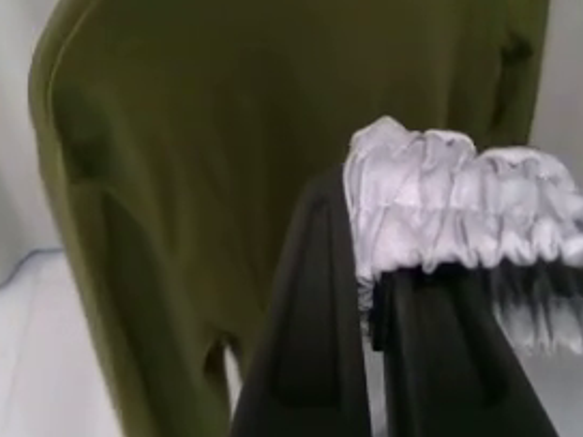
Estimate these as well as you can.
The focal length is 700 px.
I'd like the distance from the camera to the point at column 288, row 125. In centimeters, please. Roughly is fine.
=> It's 36 cm away.
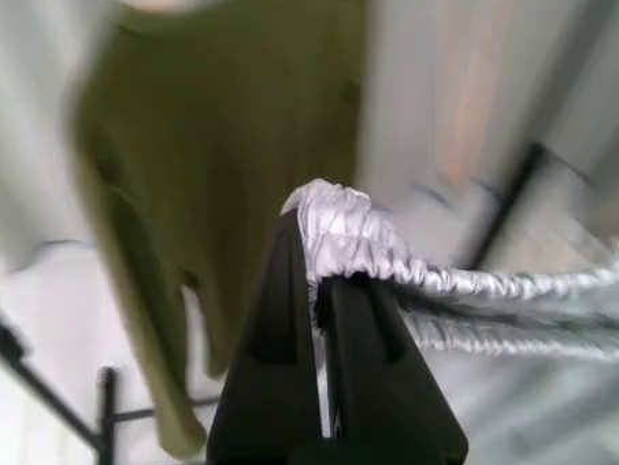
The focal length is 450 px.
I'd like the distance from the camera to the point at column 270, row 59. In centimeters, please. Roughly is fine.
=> It's 39 cm away.
